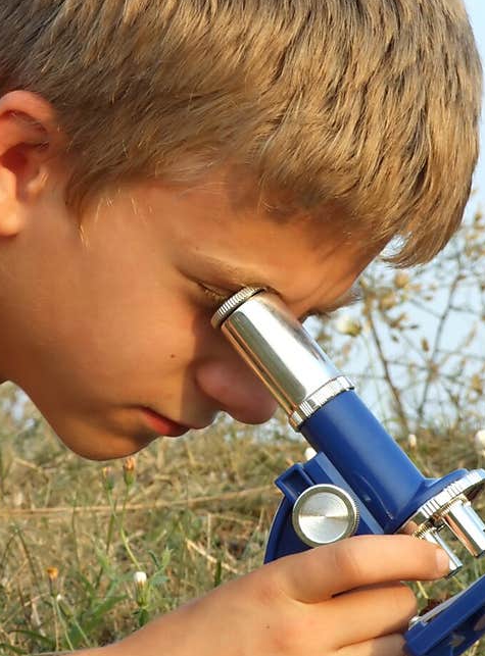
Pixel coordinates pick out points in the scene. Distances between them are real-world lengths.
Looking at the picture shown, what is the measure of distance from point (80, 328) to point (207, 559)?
1341mm

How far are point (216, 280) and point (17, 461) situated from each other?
229 cm

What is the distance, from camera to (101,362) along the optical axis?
7.73ft

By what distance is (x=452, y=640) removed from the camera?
6.92 ft

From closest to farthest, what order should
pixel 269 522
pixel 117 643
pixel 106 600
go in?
pixel 117 643 < pixel 106 600 < pixel 269 522

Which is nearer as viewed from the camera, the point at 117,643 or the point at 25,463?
the point at 117,643

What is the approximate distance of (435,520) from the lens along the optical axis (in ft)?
6.84

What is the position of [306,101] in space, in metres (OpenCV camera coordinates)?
(0.09, -0.32, 2.26)

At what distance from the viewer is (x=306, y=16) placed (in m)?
2.26

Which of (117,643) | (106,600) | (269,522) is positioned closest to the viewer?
(117,643)

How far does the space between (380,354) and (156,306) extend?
2543 millimetres

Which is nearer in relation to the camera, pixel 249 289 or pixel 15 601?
pixel 249 289

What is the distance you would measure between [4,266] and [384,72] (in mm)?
645

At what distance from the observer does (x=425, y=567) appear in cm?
201

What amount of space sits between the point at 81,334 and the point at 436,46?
2.22ft

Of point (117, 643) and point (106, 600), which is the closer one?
point (117, 643)

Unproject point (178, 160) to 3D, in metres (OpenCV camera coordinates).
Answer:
(-0.09, -0.24, 2.27)

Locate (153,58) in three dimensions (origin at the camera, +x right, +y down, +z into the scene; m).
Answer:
(-0.13, -0.39, 2.28)

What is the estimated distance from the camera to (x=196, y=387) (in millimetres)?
2355

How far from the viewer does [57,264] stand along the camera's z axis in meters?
2.35

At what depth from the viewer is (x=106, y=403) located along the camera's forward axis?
7.89 feet

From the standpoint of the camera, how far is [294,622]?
202cm

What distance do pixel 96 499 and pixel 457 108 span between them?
204 centimetres
